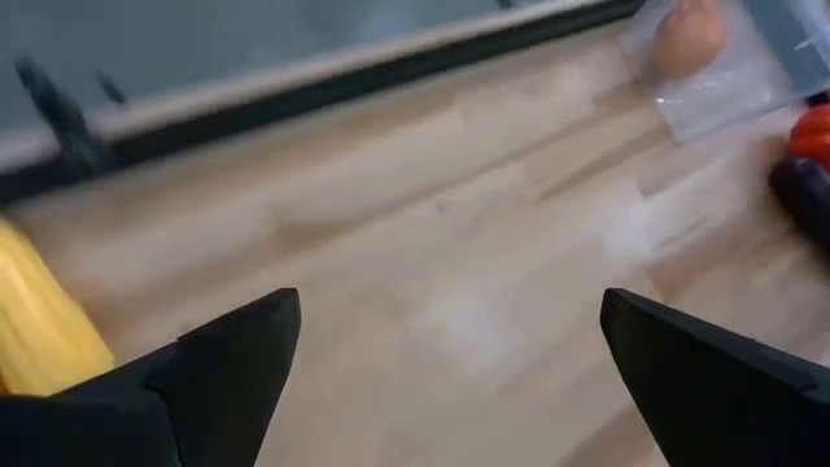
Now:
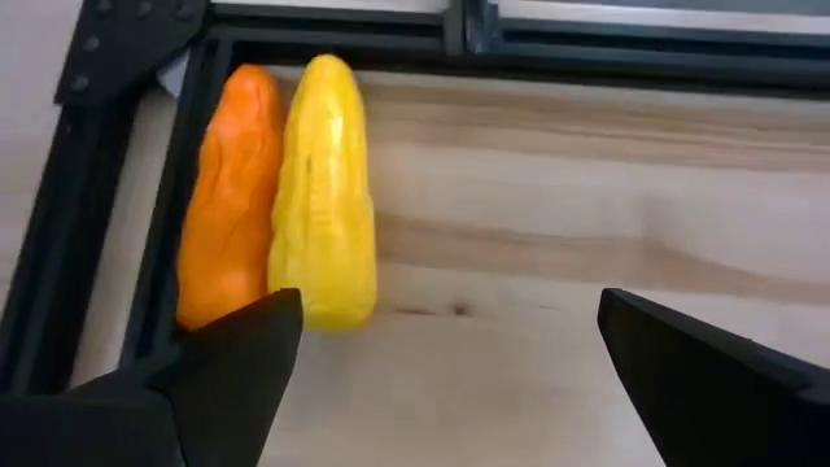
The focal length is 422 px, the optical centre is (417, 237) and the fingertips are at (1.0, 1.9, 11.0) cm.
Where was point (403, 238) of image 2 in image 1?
[125, 306]
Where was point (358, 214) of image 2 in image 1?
[66, 317]
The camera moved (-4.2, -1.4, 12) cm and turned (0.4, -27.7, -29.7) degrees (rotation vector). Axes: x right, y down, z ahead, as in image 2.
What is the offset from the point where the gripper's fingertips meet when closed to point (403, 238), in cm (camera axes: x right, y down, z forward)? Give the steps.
Match in image 1: (125, 306)
Lens distortion: too large to triangulate
Depth ≈ 19.5 cm
Right of the camera = (x − centre x) × depth / focal length = (403 − 417) × 19.5 / 422 = -0.6 cm
Down from the camera = (y − centre y) × depth / focal length = (238 − 237) × 19.5 / 422 = 0.0 cm
Offset = (right, down, depth) − fingertips = (-0.6, 0.0, 19.5) − (1.0, 1.9, 11.0) = (-1.6, -1.9, 8.5) cm
Between the fingers? no
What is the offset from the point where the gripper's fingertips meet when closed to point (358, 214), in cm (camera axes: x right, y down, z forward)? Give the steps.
Match in image 1: (66, 317)
Lens distortion: small, but the shift is too small to rely on once the turn is undone
Depth ≈ 16.3 cm
Right of the camera = (x − centre x) × depth / focal length = (358 − 417) × 16.3 / 422 = -2.3 cm
Down from the camera = (y − centre y) × depth / focal length = (214 − 237) × 16.3 / 422 = -0.9 cm
Offset = (right, down, depth) − fingertips = (-2.3, -0.9, 16.3) − (1.0, 1.9, 11.0) = (-3.3, -2.8, 5.3) cm
Between the fingers? no
